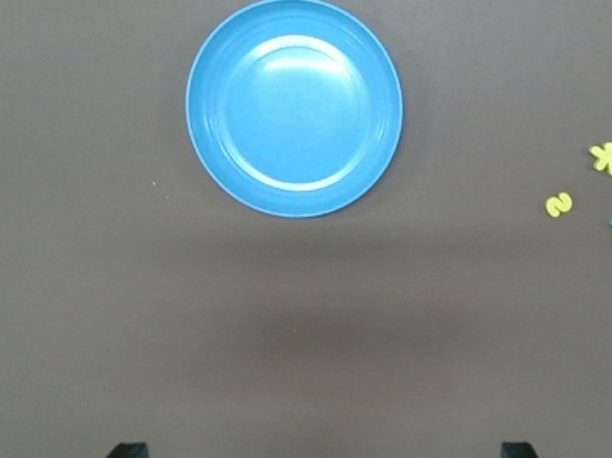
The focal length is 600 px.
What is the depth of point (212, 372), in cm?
62.2
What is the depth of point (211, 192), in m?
0.583
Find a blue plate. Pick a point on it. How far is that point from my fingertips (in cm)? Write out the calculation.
Where the fingertips would meet: at (327, 456), depth ~ 16.4 cm
Blue plate: at (292, 94), depth ~ 55.9 cm
Forward = object depth - fingertip depth = 55.9 - 16.4 = 39.5 cm
Right of the fingertips ~ -5.7 cm
Down from the fingertips ~ -19.1 cm
Total distance = sqrt(forward**2 + right**2 + down**2) = sqrt(39.5**2 + (-5.7)**2 + (-19.1)**2) = 44.2 cm
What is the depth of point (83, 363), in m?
0.620
